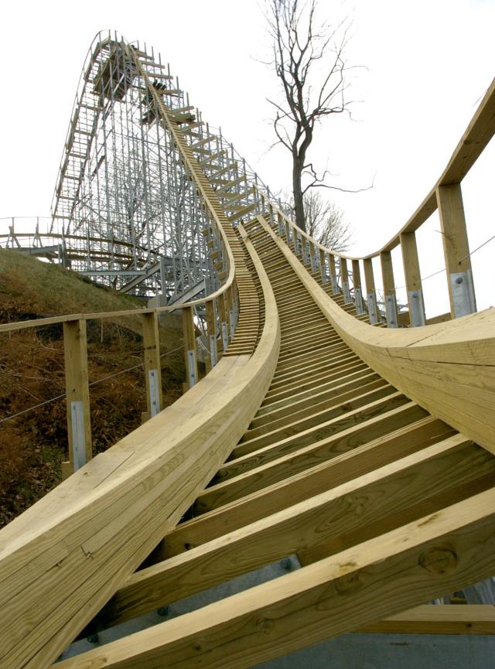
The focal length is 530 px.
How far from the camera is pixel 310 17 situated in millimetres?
20891

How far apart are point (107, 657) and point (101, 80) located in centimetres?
2582

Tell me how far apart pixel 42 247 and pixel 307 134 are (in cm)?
1128

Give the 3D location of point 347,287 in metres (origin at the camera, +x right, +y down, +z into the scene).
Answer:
(1.76, -0.83, 9.34)

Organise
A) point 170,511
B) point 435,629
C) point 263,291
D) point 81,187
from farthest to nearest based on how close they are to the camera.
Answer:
point 81,187 > point 263,291 > point 170,511 > point 435,629

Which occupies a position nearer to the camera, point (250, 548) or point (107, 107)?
point (250, 548)

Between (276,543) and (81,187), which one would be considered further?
(81,187)

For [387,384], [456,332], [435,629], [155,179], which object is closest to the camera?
[435,629]

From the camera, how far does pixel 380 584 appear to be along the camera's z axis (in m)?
1.16

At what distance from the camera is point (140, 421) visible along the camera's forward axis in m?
9.38

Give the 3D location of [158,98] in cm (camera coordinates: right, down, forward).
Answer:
(-316, -834, 1884)

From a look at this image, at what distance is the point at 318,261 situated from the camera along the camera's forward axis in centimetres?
1282

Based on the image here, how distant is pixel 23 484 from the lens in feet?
22.9

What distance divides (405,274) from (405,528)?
2907 mm

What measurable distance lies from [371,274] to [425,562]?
5.17 meters

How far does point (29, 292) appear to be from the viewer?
36.6 feet

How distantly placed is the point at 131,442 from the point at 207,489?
27.3 inches

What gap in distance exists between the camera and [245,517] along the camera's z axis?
2.08 m

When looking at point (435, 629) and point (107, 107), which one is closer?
point (435, 629)

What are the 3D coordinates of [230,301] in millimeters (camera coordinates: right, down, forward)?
(-286, -572, 9172)

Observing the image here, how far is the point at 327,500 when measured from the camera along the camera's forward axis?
5.64 feet

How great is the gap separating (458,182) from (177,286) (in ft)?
45.7

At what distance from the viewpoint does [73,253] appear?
21000 mm
